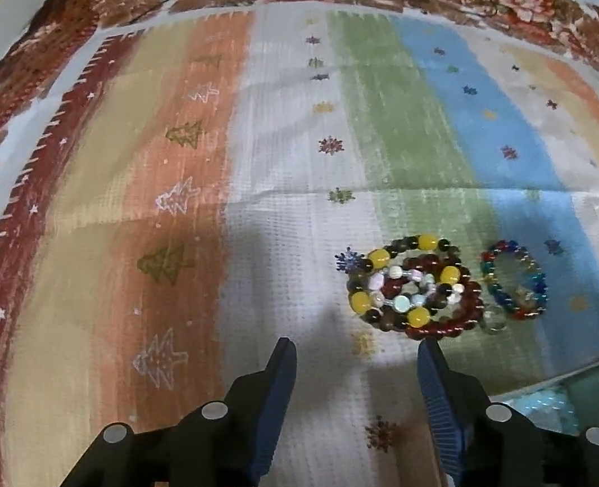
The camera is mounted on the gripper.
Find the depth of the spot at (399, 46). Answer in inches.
~16.6 in.

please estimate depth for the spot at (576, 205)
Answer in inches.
~10.8 in.

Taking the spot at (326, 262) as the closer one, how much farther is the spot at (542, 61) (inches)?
~9.4 in.

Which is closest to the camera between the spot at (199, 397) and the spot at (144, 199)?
The spot at (199, 397).

